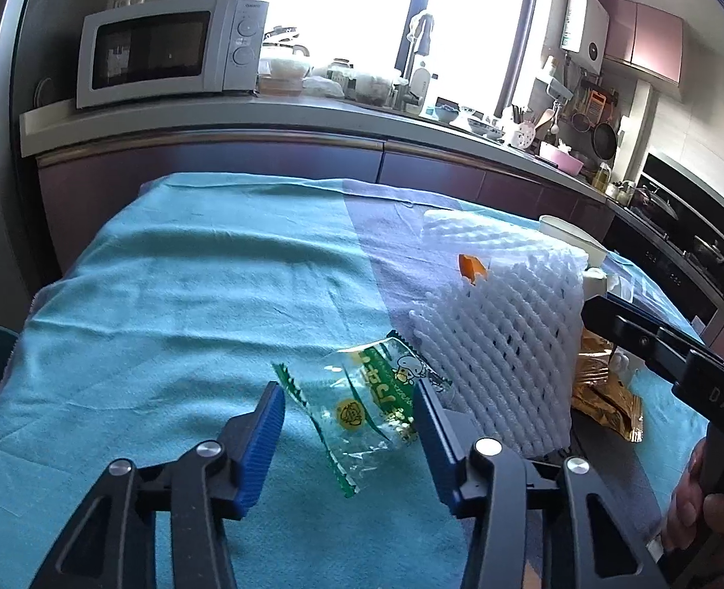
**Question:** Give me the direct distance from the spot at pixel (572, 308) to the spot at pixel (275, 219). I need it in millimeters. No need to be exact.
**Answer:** About 245 mm

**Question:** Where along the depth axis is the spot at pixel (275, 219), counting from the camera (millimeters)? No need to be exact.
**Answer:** About 277 mm

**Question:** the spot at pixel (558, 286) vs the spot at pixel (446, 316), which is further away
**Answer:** The spot at pixel (446, 316)

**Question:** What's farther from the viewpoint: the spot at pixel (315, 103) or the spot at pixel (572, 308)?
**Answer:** The spot at pixel (315, 103)

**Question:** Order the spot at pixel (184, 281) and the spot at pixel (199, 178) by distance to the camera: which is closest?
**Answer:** The spot at pixel (184, 281)

